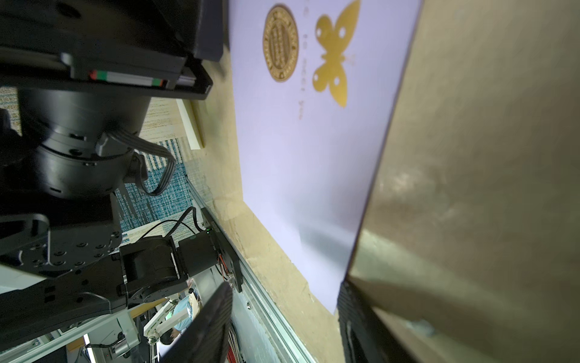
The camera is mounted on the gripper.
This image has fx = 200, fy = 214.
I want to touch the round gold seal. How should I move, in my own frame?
Measured from the fingertips in the gripper frame, the round gold seal lies 0.3 centimetres to the left, 10.1 centimetres up and 3.7 centimetres forward.
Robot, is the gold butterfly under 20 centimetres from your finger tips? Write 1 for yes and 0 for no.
1
